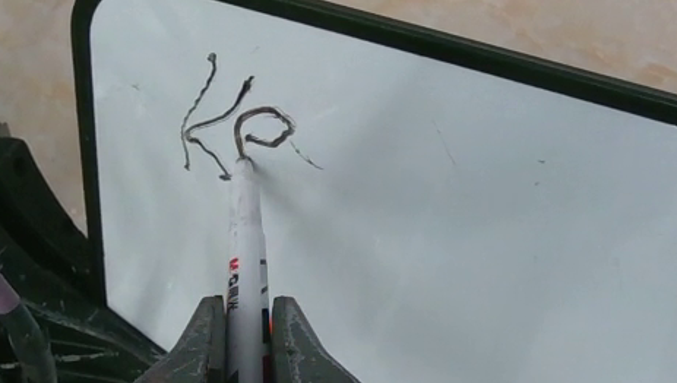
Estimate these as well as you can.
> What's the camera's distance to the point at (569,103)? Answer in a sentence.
The point at (569,103) sits 6.2 inches from the camera.
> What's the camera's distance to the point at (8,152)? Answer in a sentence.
The point at (8,152) sits 8.8 inches from the camera.
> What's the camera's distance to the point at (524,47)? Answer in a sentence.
The point at (524,47) sits 15.0 inches from the camera.
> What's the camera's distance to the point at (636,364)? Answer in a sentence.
The point at (636,364) sits 7.3 inches from the camera.
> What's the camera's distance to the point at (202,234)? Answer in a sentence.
The point at (202,234) sits 8.2 inches from the camera.
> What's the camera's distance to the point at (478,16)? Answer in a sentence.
The point at (478,16) sits 15.1 inches from the camera.
